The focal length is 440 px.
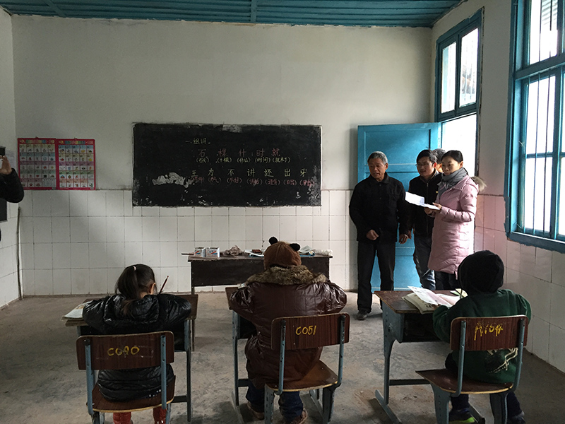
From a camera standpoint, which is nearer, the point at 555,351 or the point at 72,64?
the point at 555,351

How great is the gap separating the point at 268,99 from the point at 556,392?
4055 mm

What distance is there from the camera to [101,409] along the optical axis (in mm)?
1867

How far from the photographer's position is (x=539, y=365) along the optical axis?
3.29 meters

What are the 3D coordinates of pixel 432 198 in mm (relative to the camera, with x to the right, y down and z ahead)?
(1478, -129, 4348)

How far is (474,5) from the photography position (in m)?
4.35

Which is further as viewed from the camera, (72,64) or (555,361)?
(72,64)

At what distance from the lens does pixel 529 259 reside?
3.50 meters

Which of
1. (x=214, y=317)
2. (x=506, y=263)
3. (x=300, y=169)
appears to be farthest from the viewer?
(x=300, y=169)

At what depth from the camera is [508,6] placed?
3.74 meters

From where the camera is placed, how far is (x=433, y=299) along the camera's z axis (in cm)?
243

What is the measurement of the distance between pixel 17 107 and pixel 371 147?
413 cm

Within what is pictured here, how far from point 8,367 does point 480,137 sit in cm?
443

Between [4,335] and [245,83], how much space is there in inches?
142

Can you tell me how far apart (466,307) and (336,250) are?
3485 mm

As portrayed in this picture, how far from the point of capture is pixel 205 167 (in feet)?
17.4

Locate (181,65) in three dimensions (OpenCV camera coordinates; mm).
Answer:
(-1197, -1730, 5211)

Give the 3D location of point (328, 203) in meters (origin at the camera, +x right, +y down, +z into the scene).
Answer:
(0.57, -0.10, 5.51)

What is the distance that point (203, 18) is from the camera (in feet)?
16.8

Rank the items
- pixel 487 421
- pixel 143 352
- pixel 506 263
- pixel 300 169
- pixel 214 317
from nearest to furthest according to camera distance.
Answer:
pixel 143 352, pixel 487 421, pixel 506 263, pixel 214 317, pixel 300 169

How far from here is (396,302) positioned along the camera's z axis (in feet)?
8.34

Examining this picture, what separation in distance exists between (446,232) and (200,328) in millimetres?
2399

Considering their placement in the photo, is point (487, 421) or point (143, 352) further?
point (487, 421)
